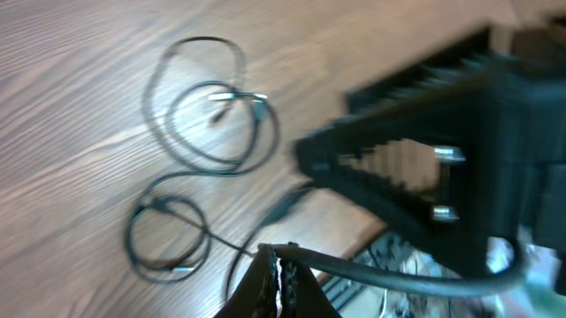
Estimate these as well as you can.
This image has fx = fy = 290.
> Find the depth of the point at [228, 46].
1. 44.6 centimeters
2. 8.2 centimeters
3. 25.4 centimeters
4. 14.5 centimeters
1.
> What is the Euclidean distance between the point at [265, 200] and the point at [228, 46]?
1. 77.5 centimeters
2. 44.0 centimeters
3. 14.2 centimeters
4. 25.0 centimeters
4.
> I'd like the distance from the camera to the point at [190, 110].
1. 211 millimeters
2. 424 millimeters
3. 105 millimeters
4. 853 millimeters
2.
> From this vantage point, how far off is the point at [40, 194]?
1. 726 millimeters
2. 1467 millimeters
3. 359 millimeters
3.
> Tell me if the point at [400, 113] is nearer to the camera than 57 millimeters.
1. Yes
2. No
2.
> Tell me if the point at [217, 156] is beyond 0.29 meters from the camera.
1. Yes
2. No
1.
